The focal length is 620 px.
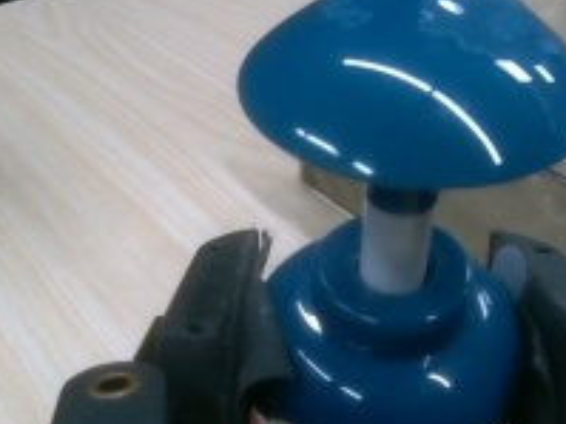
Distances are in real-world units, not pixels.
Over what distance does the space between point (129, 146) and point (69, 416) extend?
0.291m

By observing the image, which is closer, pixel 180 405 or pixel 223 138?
pixel 180 405

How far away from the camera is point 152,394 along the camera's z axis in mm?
66

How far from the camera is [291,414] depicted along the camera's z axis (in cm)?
7.9

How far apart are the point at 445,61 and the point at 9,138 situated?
0.335 meters

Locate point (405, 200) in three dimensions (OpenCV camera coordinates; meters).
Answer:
(0.014, -0.001, 0.070)

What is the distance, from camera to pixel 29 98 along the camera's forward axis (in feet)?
1.253

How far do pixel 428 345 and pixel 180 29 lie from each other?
41.0cm

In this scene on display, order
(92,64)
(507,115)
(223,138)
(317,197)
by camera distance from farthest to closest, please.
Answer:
(92,64) > (223,138) > (317,197) > (507,115)

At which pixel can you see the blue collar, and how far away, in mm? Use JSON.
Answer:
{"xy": [393, 342], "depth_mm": 76}

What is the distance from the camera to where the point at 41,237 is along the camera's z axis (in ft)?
0.951

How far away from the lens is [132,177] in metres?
0.320

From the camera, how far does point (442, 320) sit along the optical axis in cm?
7.5

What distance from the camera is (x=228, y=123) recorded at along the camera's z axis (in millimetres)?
354

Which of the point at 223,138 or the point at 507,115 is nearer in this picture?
the point at 507,115

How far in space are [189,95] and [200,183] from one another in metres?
0.086

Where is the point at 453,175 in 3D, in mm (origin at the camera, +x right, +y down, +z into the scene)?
(17, -4, 59)

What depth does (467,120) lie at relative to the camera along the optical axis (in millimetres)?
59
